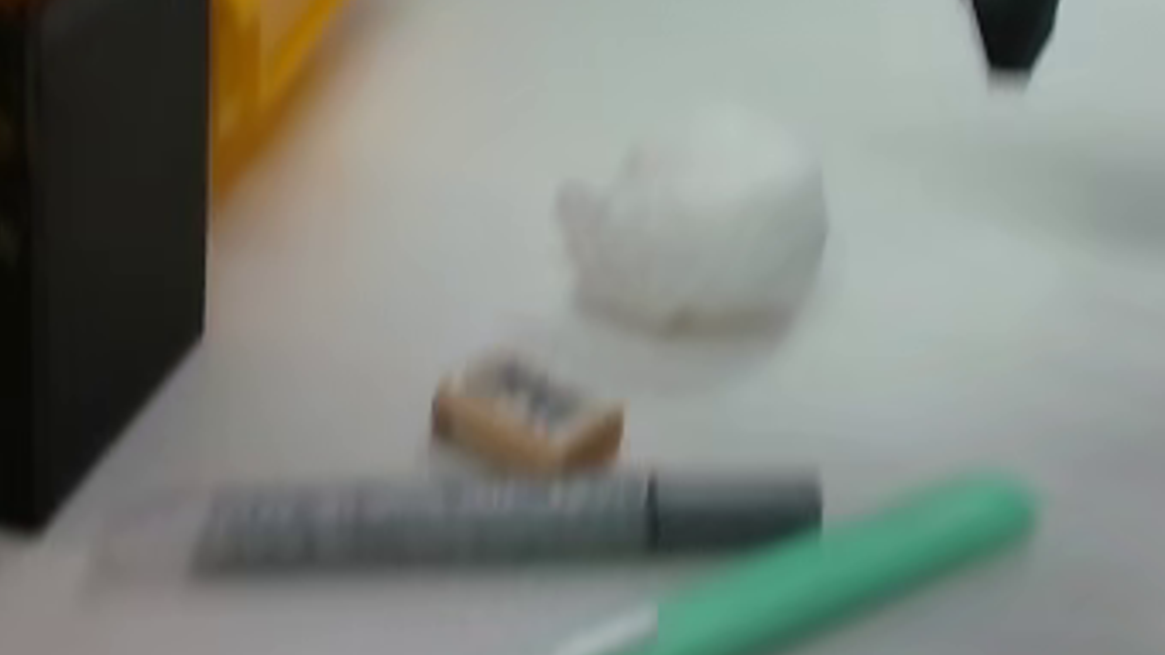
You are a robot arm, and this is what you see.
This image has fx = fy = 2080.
The eraser located at (508, 409) is at a depth of 40.4cm.
The estimated length of the eraser located at (508, 409) is 3.5cm.
